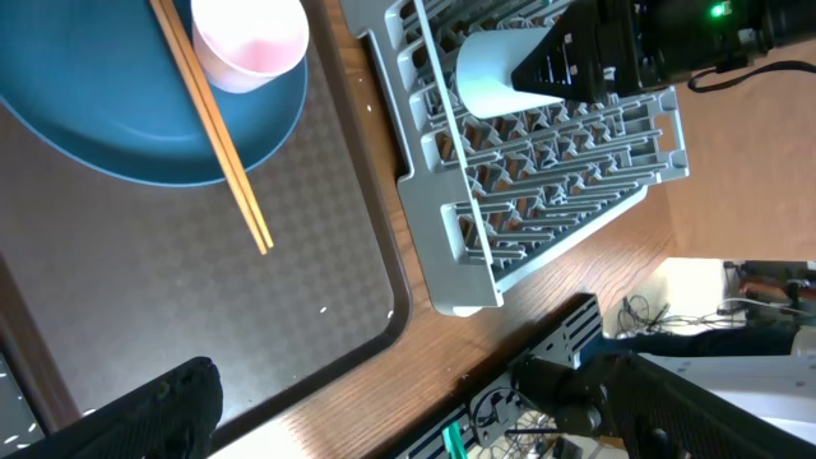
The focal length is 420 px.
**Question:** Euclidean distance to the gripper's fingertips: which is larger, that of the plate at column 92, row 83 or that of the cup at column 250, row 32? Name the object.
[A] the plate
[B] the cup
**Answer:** [A] the plate

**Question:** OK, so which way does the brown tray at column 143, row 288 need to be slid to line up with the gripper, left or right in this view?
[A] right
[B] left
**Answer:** [A] right

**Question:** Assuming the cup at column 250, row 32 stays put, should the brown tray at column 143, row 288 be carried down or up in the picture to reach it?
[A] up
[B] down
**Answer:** [A] up

